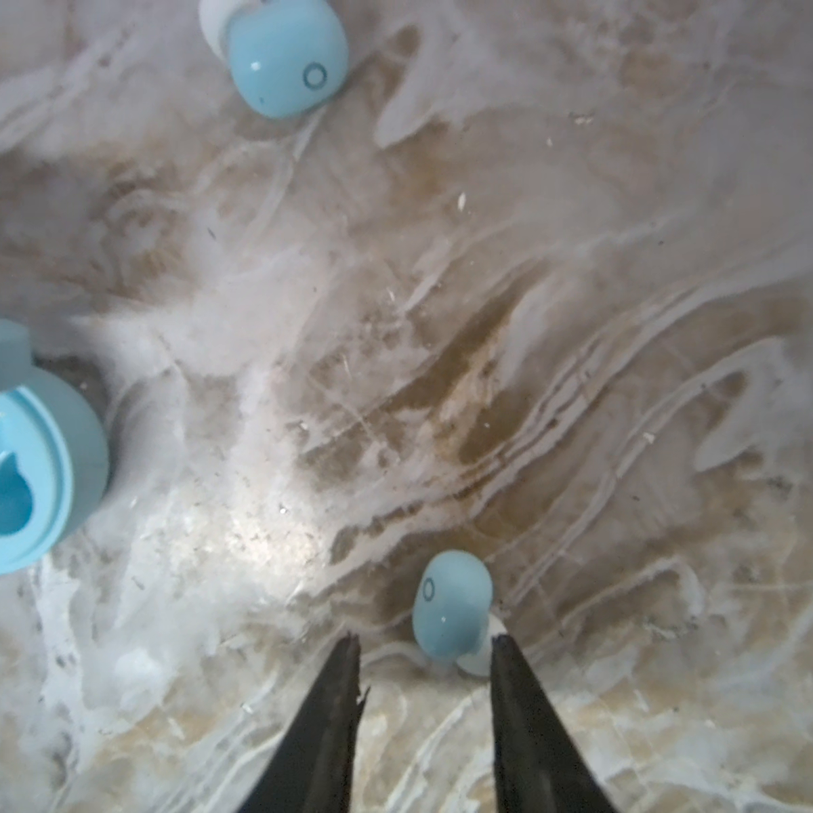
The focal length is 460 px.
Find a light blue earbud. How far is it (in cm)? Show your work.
Pixel: (280, 40)
Opposite edges: (223, 59), (347, 59)
Size in pixels = 347 − 223 = 124 px
Actual size ≈ 2.2 cm
Depth = focal length × actual size ÷ size in pixels = 460 × 2.2 ÷ 124 = 8.2 cm
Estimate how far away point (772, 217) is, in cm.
9.3
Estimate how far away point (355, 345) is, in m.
0.098
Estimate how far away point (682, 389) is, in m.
0.098
